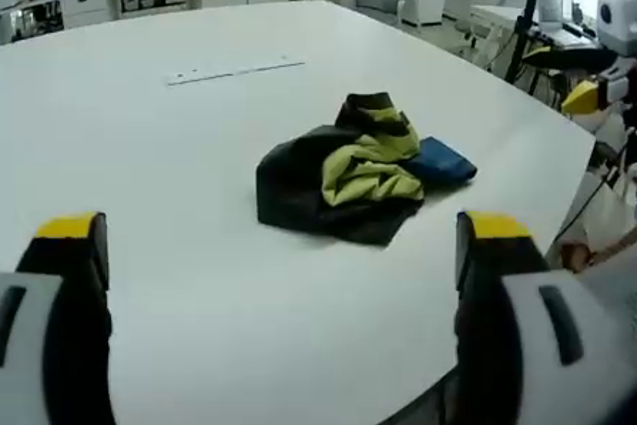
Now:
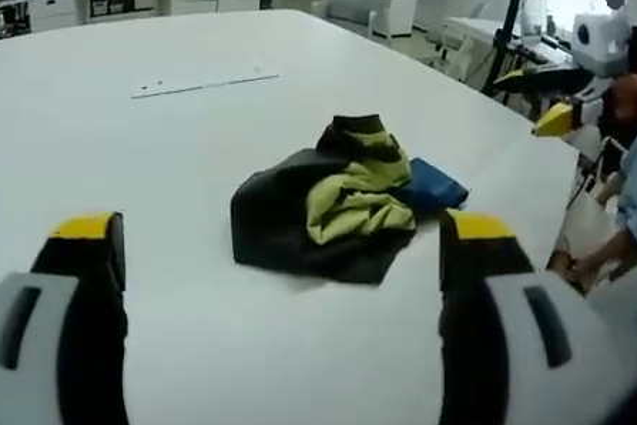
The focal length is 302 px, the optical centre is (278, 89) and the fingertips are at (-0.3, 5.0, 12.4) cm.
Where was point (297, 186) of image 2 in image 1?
[314, 155]
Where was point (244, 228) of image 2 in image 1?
[267, 193]
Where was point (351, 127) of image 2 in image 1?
[363, 104]
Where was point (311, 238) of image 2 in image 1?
[325, 201]
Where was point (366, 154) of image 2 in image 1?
[378, 129]
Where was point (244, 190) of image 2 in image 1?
[267, 159]
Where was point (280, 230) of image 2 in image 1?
[298, 193]
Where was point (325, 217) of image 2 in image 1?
[338, 183]
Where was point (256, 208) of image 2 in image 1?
[278, 175]
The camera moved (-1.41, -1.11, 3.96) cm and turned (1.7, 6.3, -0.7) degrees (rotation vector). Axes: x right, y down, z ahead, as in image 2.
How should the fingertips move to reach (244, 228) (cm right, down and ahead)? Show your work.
Match in image 1: (267, 193)
Lens distortion: too large to triangulate
Depth: about 24.5 cm
Right of the camera: about -3.0 cm
Down from the camera: about 12.3 cm
From the fingertips = (right, down, depth) - fingertips = (-3.0, 12.3, 24.5) - (-0.3, 5.0, 12.4) = (-2.7, 7.3, 12.1) cm
Between the fingers? no
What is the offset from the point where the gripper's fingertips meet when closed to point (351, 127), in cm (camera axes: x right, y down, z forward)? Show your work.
Match in image 1: (363, 104)
Lens distortion: small
Corrected for the turn = (363, 104) rotated by (-1.7, -6.3, 0.7) degrees = (328, 113)
Disparity in x = 328 - 351 = -23 px
Pixels from centre = 328 - 278 = 50 px
Depth = (focal length * move right - pixels from centre * move ahead) / disparity = (302 * (-1.41) - 50 * 3.96) / (-23) = (-425.82 - 198) / (-23) = -623.82 / (-23) = 27.1 cm
Right of the camera: about 6.7 cm
Down from the camera: about 3.5 cm
From the fingertips = (right, down, depth) - fingertips = (6.7, 3.5, 27.1) - (-0.3, 5.0, 12.4) = (7.0, -1.5, 14.7) cm
Between the fingers? no
